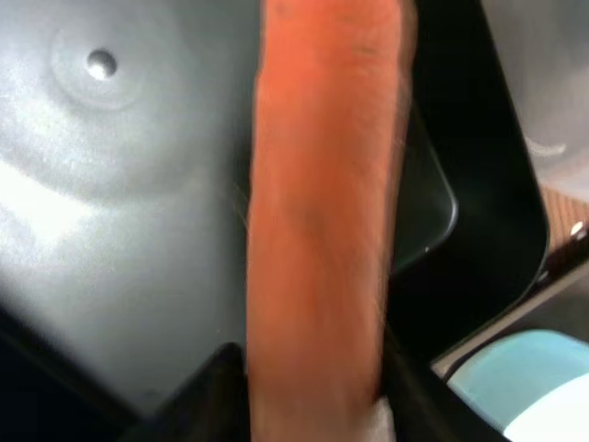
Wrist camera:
What is the distance that the fingertips are from the carrot?
A: 6 cm
B: 13 cm
Answer: A
